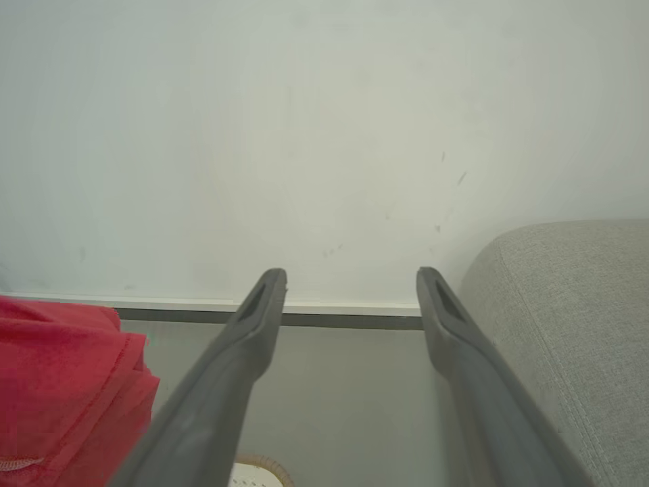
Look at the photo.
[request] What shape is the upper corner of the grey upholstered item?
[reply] Its upper corner is rounded.
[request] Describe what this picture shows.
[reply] Two dark gripper fingers reach toward a pale, scuffed wall above a grey floor, with red fabric on the left, a grey upholstered piece on the right and part of a white object with a tan edge at the bottom.
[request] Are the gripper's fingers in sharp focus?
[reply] No, the gripper fingers look somewhat blurry.
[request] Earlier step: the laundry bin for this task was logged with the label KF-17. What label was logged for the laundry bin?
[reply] KF-17
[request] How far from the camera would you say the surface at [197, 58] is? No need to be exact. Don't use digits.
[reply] Twenty-one inches.
